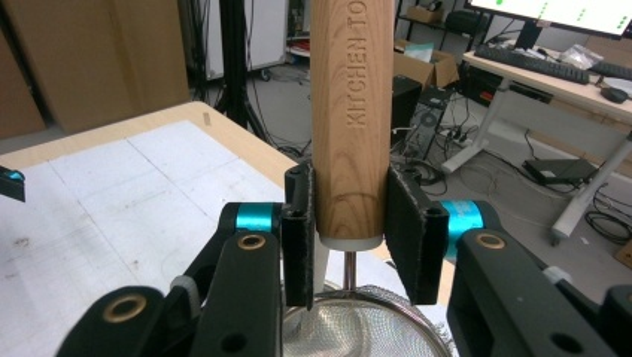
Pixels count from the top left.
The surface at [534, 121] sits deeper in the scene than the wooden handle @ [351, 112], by 150.4cm.
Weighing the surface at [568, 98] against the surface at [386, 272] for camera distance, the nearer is the surface at [386, 272].
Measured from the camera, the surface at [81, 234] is 44.6cm away.
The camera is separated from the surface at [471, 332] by 6.7cm.
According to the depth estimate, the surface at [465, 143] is 198.2cm from the camera.
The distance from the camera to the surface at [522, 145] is 207.5cm.
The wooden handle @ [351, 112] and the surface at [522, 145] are 238.8cm apart.
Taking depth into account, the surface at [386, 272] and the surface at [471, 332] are 39.6cm apart.
